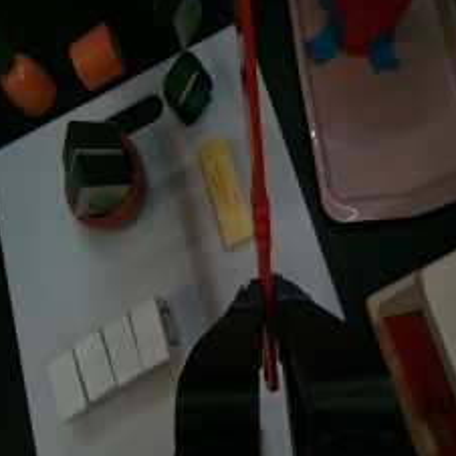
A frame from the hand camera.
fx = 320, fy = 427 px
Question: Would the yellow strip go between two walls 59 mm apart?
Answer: Yes.

